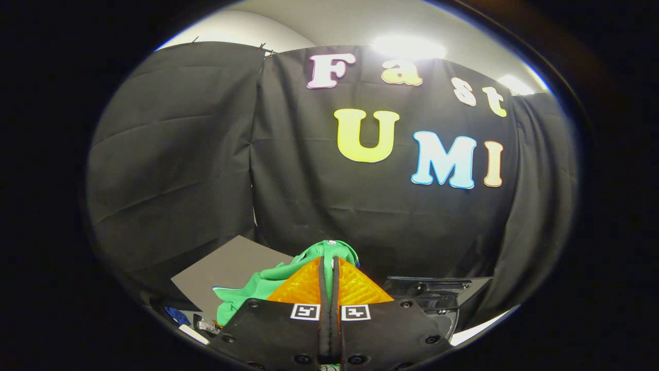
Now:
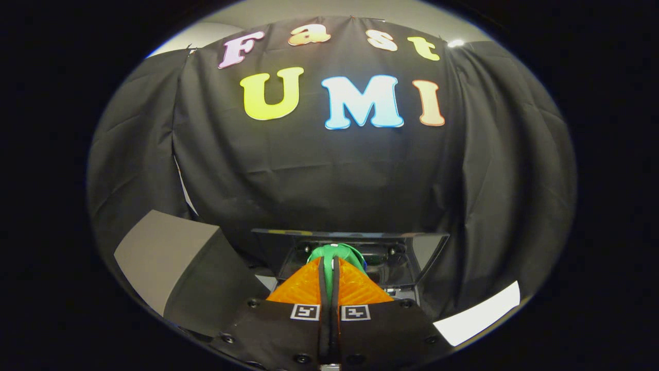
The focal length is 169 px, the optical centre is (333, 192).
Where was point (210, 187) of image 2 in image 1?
[282, 211]
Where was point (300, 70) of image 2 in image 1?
[396, 116]
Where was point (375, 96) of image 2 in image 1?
[456, 158]
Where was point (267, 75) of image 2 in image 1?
[364, 113]
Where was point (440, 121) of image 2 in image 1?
[499, 183]
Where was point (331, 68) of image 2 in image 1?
[422, 119]
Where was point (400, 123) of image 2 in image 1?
[471, 186]
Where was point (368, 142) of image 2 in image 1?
[443, 199]
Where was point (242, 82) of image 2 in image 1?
[336, 113]
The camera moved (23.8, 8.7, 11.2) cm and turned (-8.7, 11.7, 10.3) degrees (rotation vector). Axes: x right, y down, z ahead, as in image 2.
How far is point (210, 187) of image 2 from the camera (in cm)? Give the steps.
Match in image 1: (282, 211)
Lens distortion: too large to triangulate
Depth ≈ 78.9 cm
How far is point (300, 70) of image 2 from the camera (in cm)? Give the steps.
Match in image 1: (396, 116)
Lens distortion: too large to triangulate
Depth ≈ 58.8 cm
